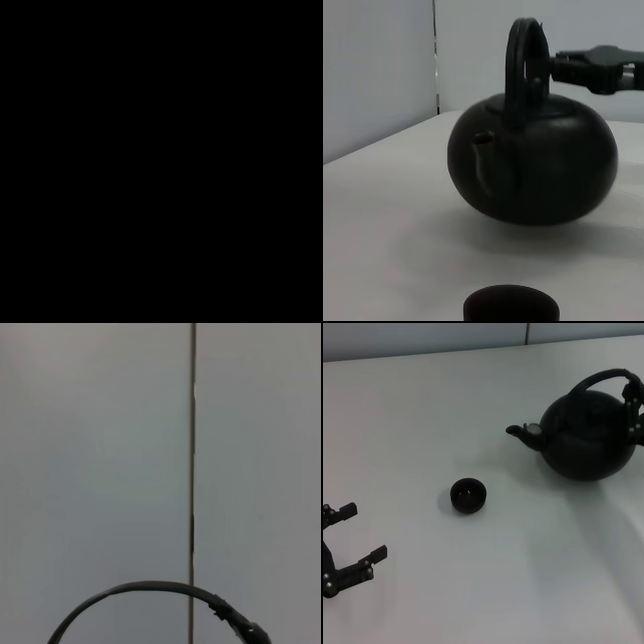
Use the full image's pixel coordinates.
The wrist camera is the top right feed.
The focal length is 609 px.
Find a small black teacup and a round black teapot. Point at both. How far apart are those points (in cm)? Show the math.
Small black teacup: at (512, 306), depth ≈ 33.8 cm
Round black teapot: at (536, 161), depth ≈ 41.8 cm
Offset in the image plane ≈ 7.5 cm
Depth offset = 41.8 − 33.8 = 8.0 cm
Straight-line distance = √(offset in the image plane² + depth offset²) = √(7.5² + 8.0²) = 11.0 cm
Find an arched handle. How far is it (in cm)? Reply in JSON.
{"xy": [527, 52], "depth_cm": 45.4}
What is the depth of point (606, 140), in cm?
44.3
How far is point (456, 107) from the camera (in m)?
0.970
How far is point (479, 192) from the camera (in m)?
0.442
